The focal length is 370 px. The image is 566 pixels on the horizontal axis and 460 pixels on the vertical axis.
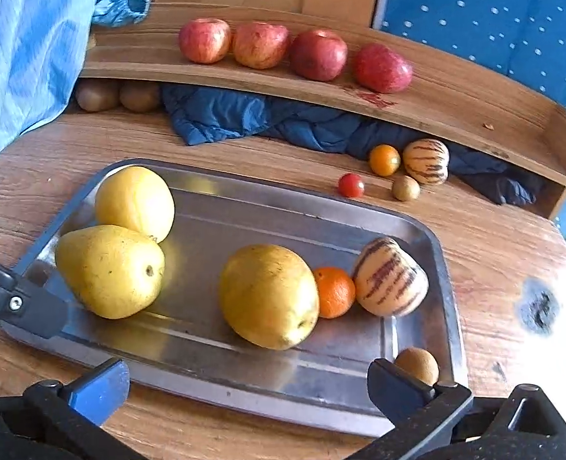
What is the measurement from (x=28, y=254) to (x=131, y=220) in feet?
0.268

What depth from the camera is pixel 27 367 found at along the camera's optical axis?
0.578 ft

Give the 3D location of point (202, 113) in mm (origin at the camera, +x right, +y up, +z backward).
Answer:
(-84, 128, -391)

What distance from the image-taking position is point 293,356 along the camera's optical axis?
8.56 inches

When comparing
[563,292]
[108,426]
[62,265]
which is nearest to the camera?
[108,426]

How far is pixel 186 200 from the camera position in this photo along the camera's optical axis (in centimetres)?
31.0

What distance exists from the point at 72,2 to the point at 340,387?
0.467 m

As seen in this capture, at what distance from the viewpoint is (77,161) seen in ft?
1.109

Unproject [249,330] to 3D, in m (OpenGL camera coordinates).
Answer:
(-0.018, -0.055, -0.200)

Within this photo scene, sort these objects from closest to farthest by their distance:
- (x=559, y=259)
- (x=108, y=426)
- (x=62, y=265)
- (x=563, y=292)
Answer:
(x=108, y=426) → (x=62, y=265) → (x=563, y=292) → (x=559, y=259)

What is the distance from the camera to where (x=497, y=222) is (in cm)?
37.1

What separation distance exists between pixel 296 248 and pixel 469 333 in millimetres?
149

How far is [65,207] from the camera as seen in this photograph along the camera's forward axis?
0.856 feet

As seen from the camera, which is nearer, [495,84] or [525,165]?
[525,165]

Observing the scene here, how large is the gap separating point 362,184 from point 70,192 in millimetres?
268

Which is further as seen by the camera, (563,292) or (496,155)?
(496,155)

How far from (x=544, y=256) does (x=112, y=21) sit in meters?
0.573

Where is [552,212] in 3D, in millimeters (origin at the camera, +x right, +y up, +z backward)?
(355, 33, -403)

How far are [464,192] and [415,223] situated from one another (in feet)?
0.467

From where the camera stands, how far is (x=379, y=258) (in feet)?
0.751

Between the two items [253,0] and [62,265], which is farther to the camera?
[253,0]

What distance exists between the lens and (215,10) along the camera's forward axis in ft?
1.368

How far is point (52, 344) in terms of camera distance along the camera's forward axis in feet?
0.581
